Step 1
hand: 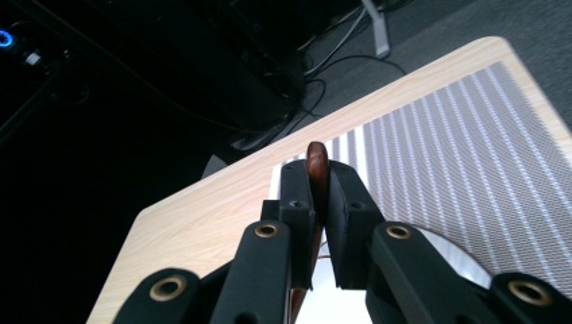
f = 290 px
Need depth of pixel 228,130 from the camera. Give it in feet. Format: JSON {"estimate_ft": 5.6}
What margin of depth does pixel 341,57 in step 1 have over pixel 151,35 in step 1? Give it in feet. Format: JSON {"estimate_ft": 1.6}
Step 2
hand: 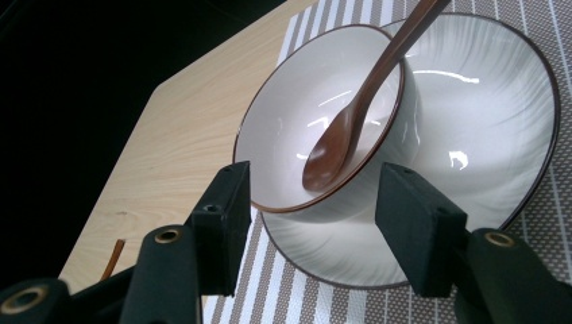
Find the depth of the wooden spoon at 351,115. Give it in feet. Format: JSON {"estimate_ft": 0.5}
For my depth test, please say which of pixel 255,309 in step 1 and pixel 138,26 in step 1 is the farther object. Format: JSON {"estimate": "pixel 138,26 in step 1"}
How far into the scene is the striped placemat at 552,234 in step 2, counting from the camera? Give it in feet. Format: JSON {"estimate_ft": 0.4}
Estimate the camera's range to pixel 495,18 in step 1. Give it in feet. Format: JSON {"estimate_ft": 4.0}
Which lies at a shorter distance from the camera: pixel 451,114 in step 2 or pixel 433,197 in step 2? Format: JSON {"estimate": "pixel 433,197 in step 2"}
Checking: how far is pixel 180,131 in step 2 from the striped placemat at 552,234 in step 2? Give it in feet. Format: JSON {"estimate_ft": 1.5}
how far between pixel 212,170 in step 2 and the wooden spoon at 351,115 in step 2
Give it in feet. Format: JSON {"estimate_ft": 0.8}
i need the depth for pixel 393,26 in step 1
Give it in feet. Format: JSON {"estimate_ft": 5.4}
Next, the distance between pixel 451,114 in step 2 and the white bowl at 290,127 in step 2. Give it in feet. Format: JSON {"estimate_ft": 0.3}
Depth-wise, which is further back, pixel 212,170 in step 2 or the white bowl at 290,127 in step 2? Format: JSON {"estimate": "pixel 212,170 in step 2"}
